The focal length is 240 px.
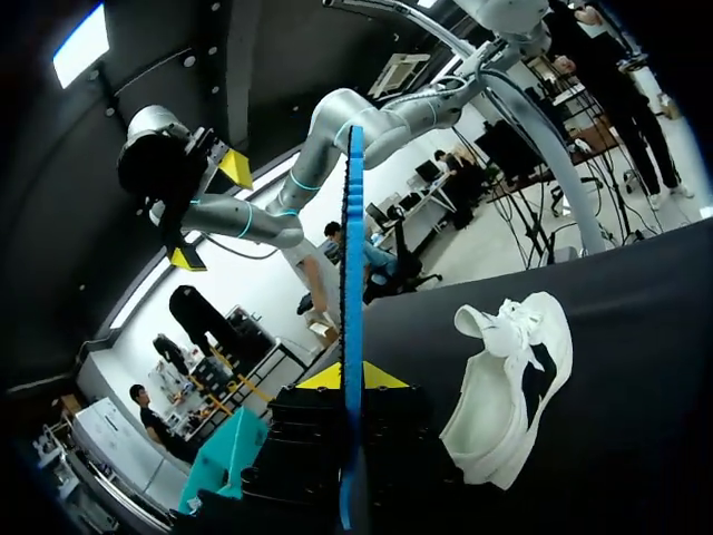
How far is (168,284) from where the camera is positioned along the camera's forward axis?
8.472 feet

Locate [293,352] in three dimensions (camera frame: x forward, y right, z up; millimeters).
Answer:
(3065, -845, -1103)

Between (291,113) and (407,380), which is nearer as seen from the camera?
(407,380)

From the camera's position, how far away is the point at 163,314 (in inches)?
97.95

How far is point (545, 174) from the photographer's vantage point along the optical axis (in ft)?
2.30

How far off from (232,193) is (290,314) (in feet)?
6.08

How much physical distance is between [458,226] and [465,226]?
0.12 metres

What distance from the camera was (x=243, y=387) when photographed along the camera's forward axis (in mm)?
2742

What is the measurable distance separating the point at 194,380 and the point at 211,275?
144.1cm

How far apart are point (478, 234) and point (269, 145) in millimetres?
3248

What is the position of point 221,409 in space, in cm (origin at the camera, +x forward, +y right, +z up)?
(210.2, -156.8, -160.4)

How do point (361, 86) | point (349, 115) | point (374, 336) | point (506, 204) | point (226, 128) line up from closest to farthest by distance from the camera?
point (349, 115) < point (374, 336) < point (226, 128) < point (506, 204) < point (361, 86)

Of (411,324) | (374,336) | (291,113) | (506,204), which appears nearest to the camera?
(411,324)

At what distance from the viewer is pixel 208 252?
9.356ft

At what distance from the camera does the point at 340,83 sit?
319.8 centimetres

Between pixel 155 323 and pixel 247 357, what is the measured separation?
1.63 meters

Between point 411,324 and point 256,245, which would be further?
point 256,245

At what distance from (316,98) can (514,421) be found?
14.811 feet

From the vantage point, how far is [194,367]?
216.9cm

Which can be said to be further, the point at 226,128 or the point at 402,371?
the point at 226,128

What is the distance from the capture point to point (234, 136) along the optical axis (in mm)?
2238

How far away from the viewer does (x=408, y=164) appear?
425.9cm

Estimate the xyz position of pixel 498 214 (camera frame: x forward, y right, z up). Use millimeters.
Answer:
(2764, 2006, 817)
